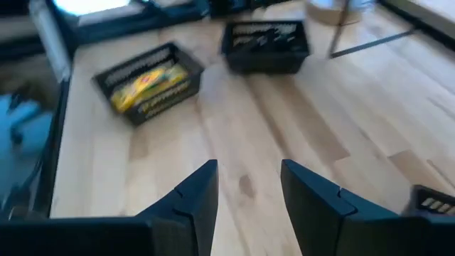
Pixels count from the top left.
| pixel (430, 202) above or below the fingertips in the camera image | below |
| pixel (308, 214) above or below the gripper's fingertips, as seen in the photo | below |
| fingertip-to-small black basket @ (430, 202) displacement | 19.3 cm to the right; 9.9 cm down; 9.7 cm forward |
